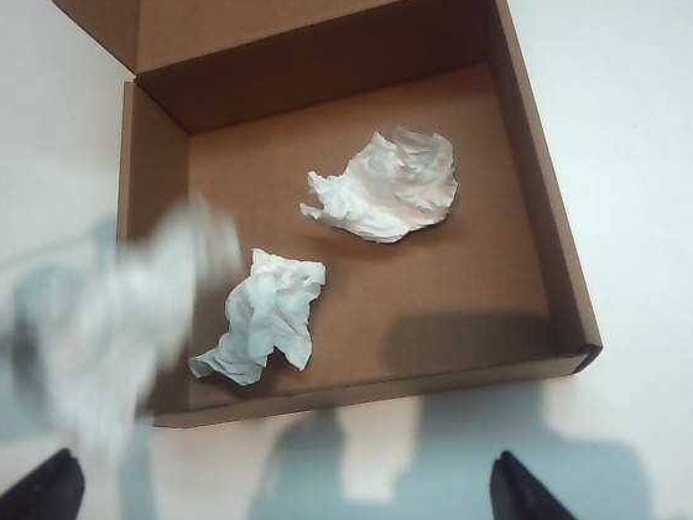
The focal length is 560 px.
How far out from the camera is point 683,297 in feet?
0.85

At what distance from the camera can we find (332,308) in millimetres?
300

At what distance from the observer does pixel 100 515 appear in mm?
299

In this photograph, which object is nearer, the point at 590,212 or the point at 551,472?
the point at 551,472

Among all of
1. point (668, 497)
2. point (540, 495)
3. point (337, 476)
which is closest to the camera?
point (540, 495)

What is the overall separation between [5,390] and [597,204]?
1.153ft

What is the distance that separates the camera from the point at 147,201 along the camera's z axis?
0.980ft

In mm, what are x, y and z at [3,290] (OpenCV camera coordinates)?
(-222, 20, 364)

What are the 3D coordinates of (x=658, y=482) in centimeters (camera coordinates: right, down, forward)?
(13.1, 9.3, 24.0)

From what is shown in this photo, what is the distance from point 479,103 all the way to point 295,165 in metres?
0.11

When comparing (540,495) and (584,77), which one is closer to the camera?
(540,495)

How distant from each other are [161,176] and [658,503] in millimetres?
289

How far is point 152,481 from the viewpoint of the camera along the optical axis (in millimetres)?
298

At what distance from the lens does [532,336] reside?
27.0cm

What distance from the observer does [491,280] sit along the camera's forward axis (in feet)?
0.93

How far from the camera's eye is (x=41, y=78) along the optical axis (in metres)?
0.42

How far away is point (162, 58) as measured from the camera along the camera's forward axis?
30.0cm

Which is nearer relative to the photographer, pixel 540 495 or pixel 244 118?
pixel 540 495

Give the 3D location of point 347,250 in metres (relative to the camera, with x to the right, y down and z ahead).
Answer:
(0.000, -0.005, 0.308)

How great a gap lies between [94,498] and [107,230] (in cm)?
15.7

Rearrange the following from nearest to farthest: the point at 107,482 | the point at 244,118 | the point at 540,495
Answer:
the point at 540,495, the point at 107,482, the point at 244,118

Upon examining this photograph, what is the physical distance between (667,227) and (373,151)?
0.15 metres

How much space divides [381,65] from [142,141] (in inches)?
5.46
